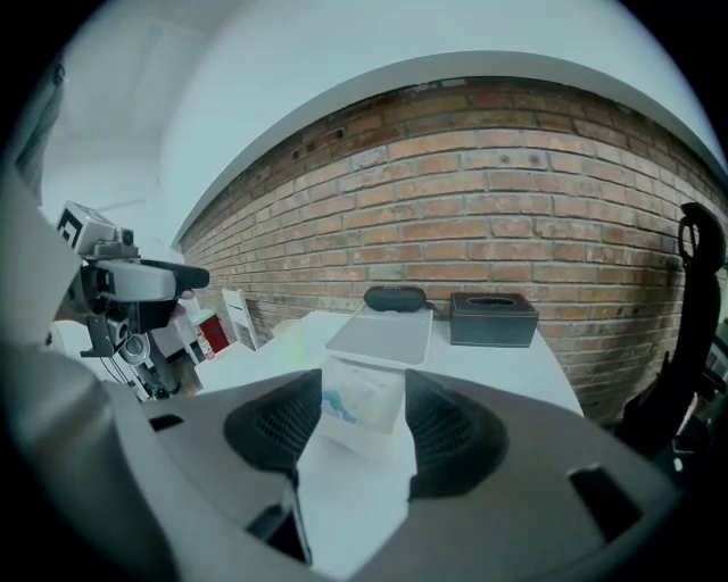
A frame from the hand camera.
Q: Which is closer to the camera if you compare the surface at column 498, row 267 and the box at column 366, row 400?
A: The box at column 366, row 400
Q: Which is closer to the camera if you compare the surface at column 315, row 206 and the surface at column 496, row 380?
A: The surface at column 496, row 380
Q: Which is closer to the camera if you compare the surface at column 476, row 146 and the surface at column 214, row 306?
A: The surface at column 476, row 146
Q: How far back from the lens is the surface at column 499, row 230?
A: 14.0 in
